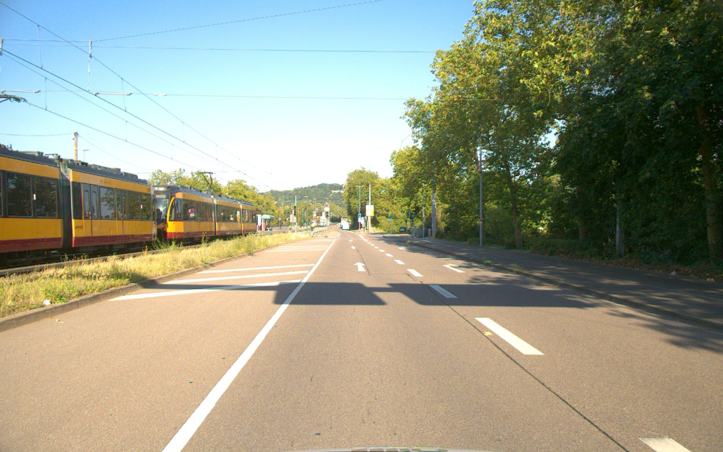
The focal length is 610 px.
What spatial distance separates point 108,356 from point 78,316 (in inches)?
129

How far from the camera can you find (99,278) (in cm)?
1343

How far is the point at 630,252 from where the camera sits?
72.8ft

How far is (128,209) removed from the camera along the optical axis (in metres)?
29.8

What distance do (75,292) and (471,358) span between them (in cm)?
748

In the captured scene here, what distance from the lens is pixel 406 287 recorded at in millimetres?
15426

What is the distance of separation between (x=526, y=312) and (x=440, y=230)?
5490 cm

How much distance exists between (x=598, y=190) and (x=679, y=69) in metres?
8.69

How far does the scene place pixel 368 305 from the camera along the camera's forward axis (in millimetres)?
11761

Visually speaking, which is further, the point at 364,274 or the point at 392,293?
the point at 364,274

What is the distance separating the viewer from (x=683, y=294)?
42.9 feet

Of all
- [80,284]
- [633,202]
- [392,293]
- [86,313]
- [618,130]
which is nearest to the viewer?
[86,313]

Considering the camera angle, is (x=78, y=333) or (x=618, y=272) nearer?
(x=78, y=333)

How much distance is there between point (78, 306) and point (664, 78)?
14489 millimetres

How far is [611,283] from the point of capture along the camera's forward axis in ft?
51.5

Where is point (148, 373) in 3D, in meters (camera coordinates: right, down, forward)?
(-2.16, 1.42, 6.00)

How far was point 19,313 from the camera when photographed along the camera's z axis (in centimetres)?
873

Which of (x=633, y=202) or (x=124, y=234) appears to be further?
(x=124, y=234)

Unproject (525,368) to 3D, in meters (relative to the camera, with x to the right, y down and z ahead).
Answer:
(1.73, 1.52, 6.64)

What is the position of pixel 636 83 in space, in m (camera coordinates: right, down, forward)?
(6.92, -3.41, 15.64)

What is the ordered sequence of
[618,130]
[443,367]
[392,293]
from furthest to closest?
1. [618,130]
2. [392,293]
3. [443,367]

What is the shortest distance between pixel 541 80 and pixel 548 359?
12.6 metres

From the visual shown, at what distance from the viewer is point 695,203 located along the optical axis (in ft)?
58.8
